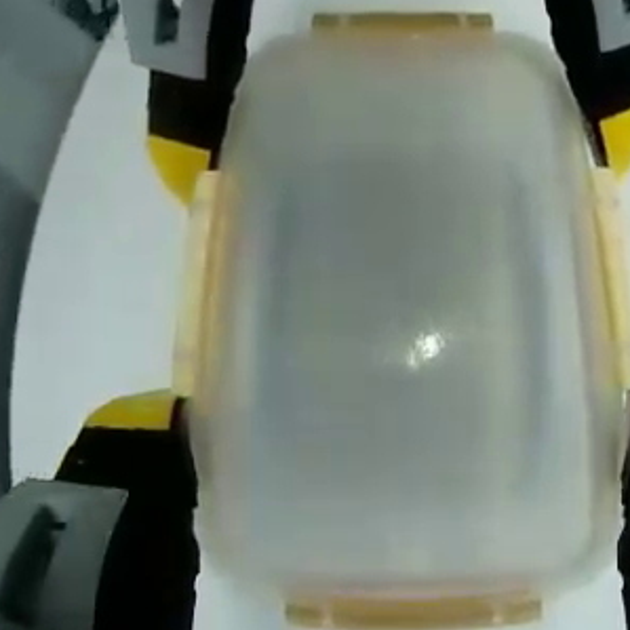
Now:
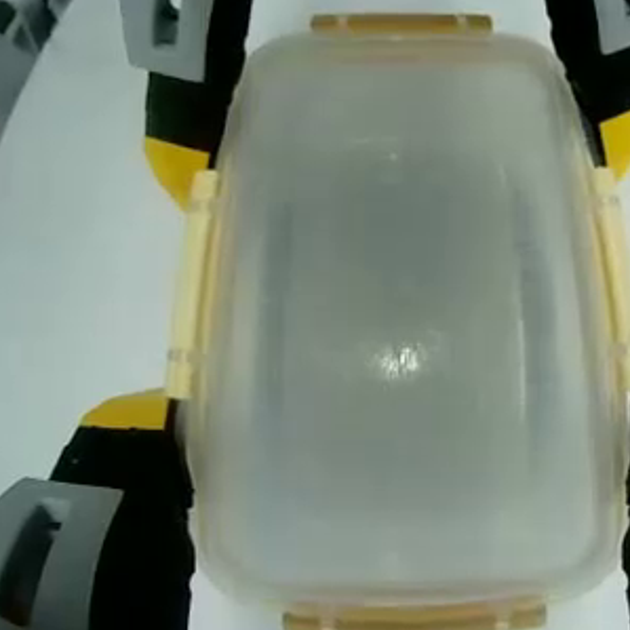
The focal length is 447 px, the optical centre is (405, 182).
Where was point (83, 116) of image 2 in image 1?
hidden
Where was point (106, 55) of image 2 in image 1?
hidden
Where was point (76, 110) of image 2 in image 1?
hidden
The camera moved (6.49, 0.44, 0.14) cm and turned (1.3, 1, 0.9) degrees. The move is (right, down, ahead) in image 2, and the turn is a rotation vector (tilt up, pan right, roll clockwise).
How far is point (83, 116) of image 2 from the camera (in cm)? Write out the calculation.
Match in image 1: hidden, so can't triangulate
Depth ≈ 21.3 cm
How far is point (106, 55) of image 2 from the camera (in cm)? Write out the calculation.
Match in image 1: hidden, so can't triangulate
Depth ≈ 23.6 cm
